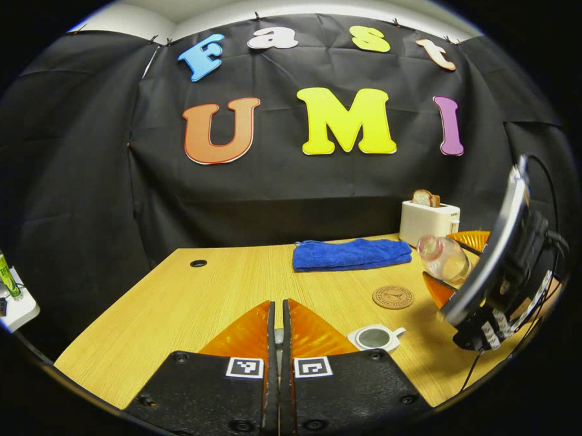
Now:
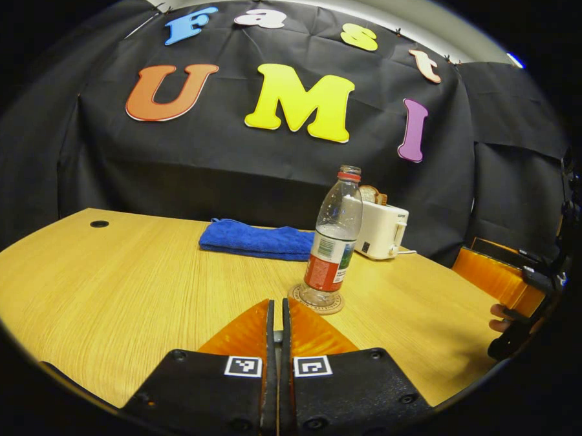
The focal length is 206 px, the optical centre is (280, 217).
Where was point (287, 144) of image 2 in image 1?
[345, 164]
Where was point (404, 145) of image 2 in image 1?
[445, 142]
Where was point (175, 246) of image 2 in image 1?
[274, 273]
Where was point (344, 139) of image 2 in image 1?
[393, 149]
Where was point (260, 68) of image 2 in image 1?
[299, 94]
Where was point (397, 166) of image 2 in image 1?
[444, 163]
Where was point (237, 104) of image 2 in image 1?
[290, 134]
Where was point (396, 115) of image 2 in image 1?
[430, 115]
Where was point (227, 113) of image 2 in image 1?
[284, 145]
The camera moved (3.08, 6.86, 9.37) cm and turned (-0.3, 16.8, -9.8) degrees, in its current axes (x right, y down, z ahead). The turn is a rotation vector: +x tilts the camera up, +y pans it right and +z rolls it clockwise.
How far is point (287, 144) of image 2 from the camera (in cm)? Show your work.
Same point in image 1: (345, 164)
Lens distortion: too large to triangulate
Estimated depth ≈ 55.8 cm
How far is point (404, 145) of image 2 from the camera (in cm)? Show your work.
Same point in image 1: (445, 142)
Lens distortion: too large to triangulate
Estimated depth ≈ 59.9 cm
